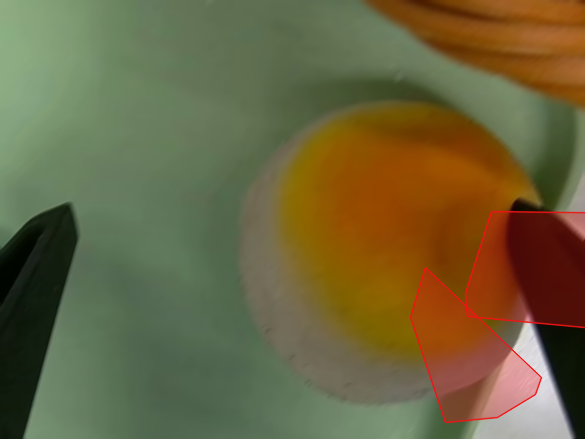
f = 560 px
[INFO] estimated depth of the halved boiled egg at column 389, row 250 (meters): 0.118
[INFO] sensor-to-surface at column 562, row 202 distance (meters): 0.160
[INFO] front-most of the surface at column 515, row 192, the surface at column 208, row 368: surface at column 515, row 192
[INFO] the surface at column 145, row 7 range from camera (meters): 0.154
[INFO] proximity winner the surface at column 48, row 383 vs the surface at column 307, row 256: surface at column 307, row 256
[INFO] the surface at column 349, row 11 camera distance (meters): 0.156
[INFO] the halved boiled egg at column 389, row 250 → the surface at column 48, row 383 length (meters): 0.107
